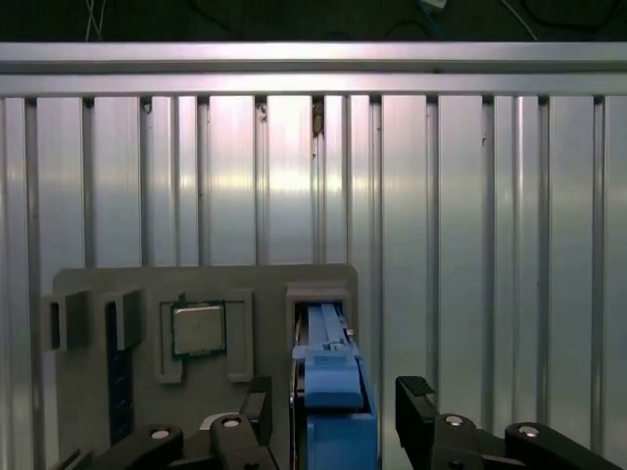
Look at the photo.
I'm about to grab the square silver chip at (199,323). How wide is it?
1.3 in
